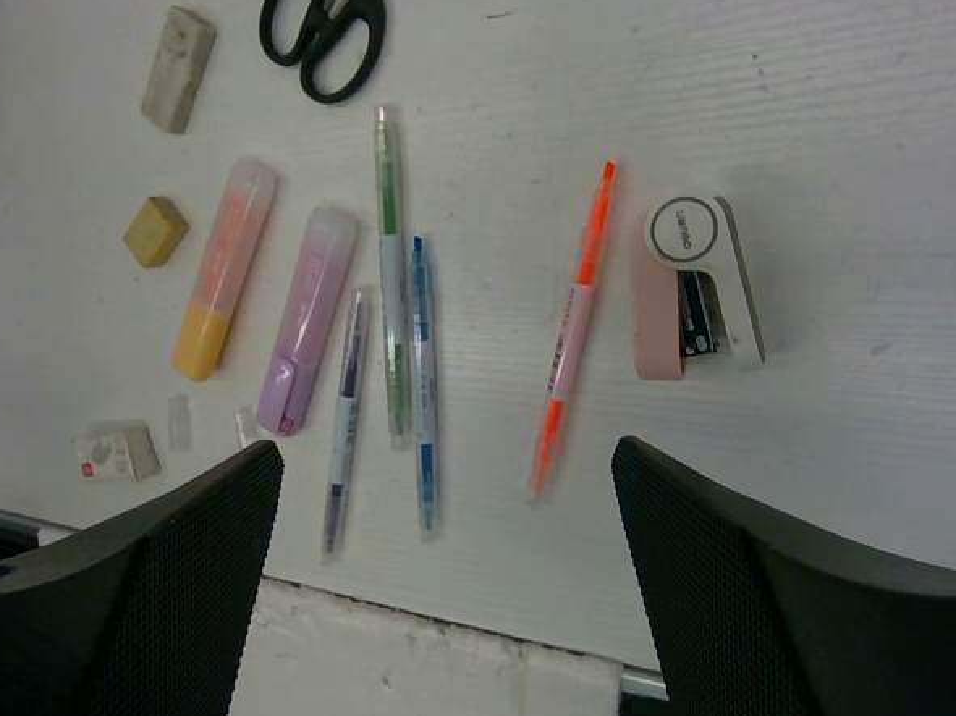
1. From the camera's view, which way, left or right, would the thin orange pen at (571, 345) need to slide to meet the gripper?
Left.
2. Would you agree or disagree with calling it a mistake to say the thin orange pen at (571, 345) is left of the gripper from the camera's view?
Agree.
